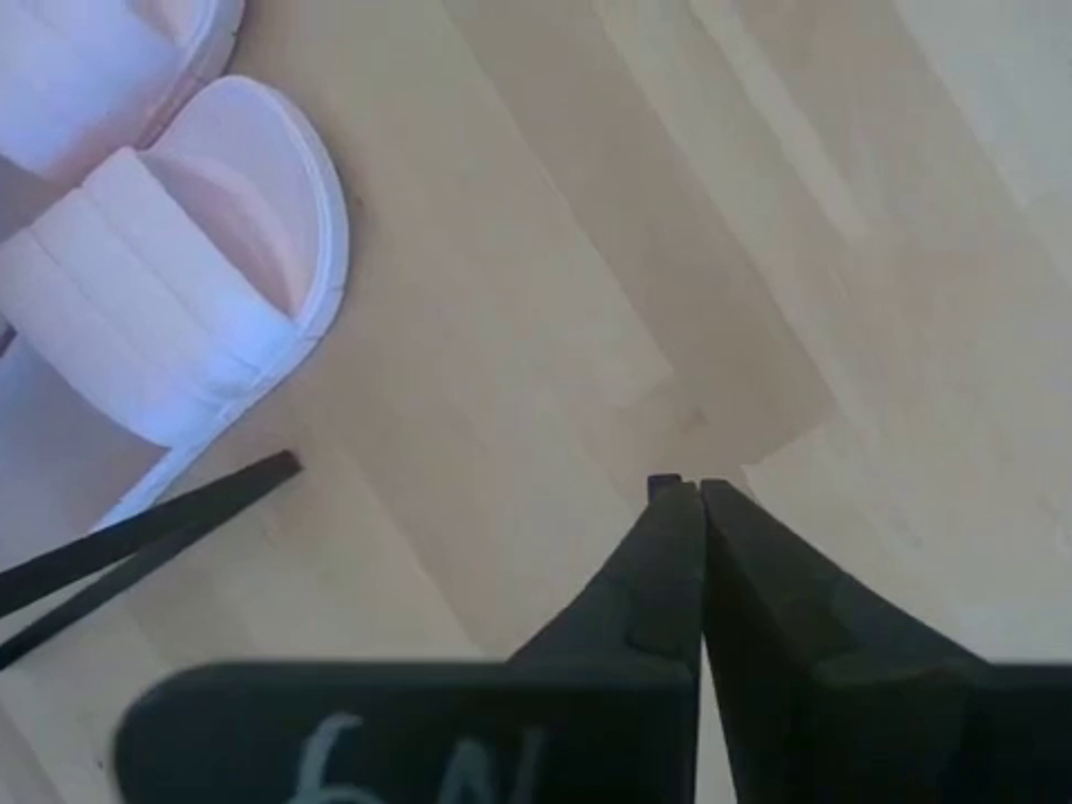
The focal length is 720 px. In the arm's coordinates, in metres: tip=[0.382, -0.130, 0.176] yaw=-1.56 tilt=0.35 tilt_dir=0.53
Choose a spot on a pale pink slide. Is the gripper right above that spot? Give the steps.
Pale pink slide: pixel (61, 77)
Spot straight below the gripper: (744, 419)
Error right in the picture ~ -0.244 m
Error up in the picture ~ 0.125 m
Picture right, in the arm's axes = (cos(yaw), sin(yaw)) = (cos(-1.56), sin(-1.56)) = (0.011, -1.000)
Picture up, in the arm's axes = (-sin(yaw), cos(yaw)) = (1.000, 0.011)
Move = error right * picture right + error up * picture up = -0.244 * (0.011, -1.000) + 0.125 * (1.000, 0.011) = (0.122, 0.245) m
New position = tip + move = (0.382, -0.130) + (0.122, 0.245) = (0.504, 0.115) m
Length of the move = sqrt(0.122**2 + 0.245**2) = 0.274 m
Lined up (within 0.02 m)? 0.274 >= 0.02, so no
